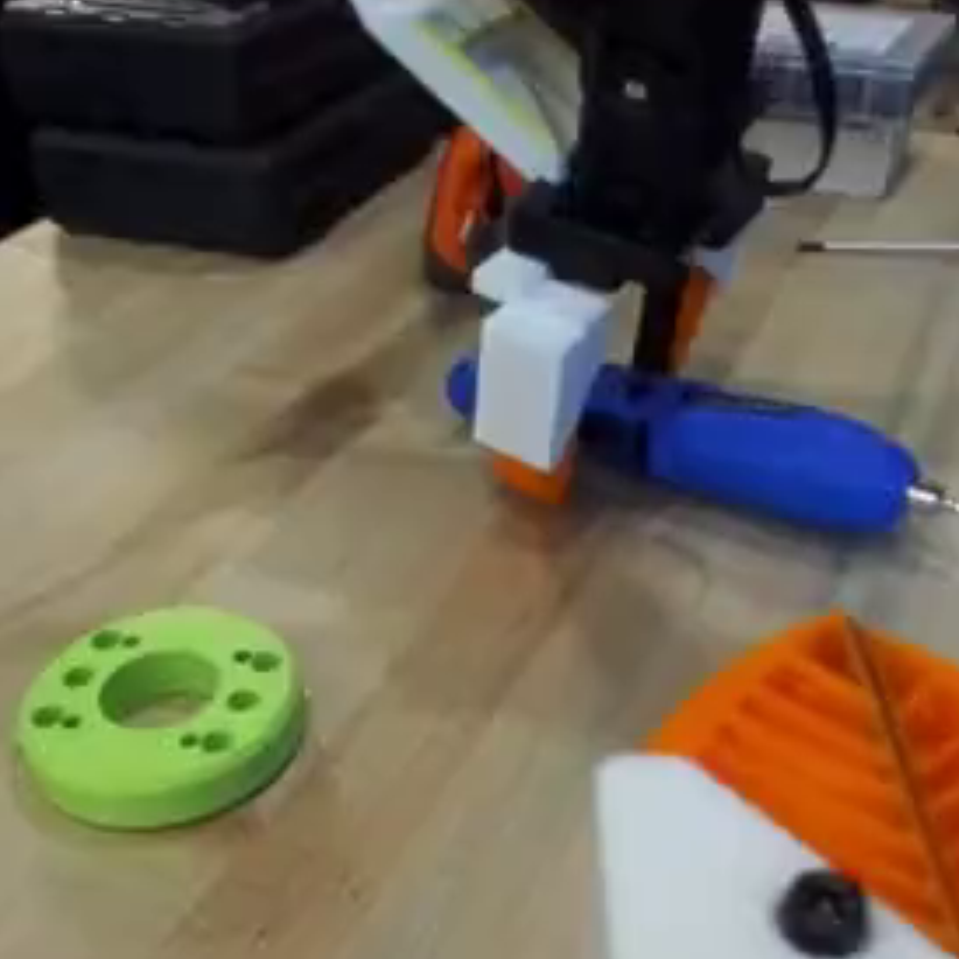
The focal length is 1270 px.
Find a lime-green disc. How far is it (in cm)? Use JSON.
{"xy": [155, 726], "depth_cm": 41.8}
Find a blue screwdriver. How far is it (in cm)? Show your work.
Pixel: (778, 460)
Edge pixels: (761, 514), (790, 405)
Span in the image = √((790 − 761)² + (514 − 405)²) = 113 px
Actual span ≈ 4.3 cm
Distance from the camera = focal length × actual span ÷ span in the image = 1270 × 4.3 ÷ 113 = 48.3 cm
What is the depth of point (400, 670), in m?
0.444
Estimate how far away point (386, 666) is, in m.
0.445
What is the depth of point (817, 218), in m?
0.773
